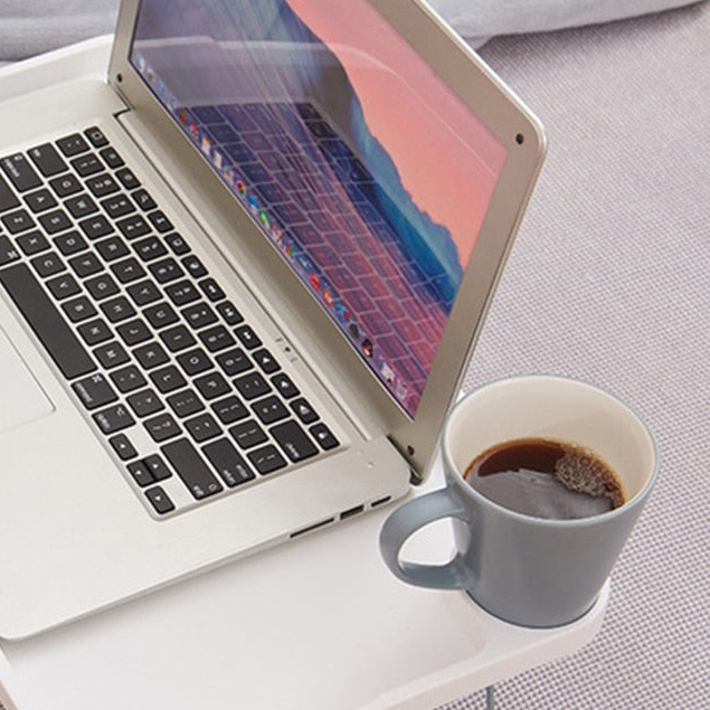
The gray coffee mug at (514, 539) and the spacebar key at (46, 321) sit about 1 ft from each other.
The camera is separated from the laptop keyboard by 4 ft.
